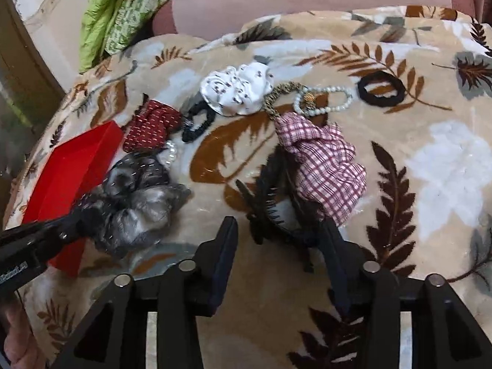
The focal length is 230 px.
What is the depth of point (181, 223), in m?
0.182
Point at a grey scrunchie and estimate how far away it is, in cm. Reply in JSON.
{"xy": [142, 200], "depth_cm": 15.0}
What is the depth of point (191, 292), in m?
0.064
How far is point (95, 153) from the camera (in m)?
0.244
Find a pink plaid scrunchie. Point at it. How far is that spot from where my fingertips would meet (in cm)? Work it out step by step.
Where the fingertips would meet: pixel (279, 226), depth ≈ 12.9 cm
Pink plaid scrunchie: pixel (327, 163), depth ≈ 14.2 cm
Ahead = object depth − fingertip depth = 14.2 − 12.9 = 1.3 cm
Right of the fingertips ≈ 3.0 cm
Down from the fingertips ≈ -3.7 cm
Total distance = √(ahead² + right² + down²) = √(1.3² + 3.0² + (-3.7)²) = 4.9 cm
